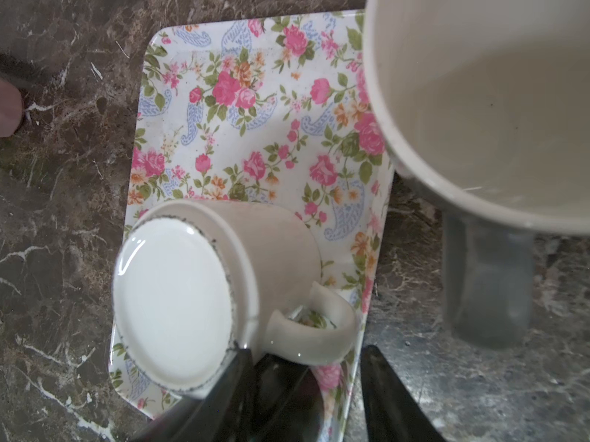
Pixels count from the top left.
Query: If I draw an arrow from the gripper to the inverted white mug at (173, 302), does it point right or left?
Result: left
Query: After flipping this image so top swaps with bottom, is the inverted white mug at (173, 302) on the right or left?
Result: left
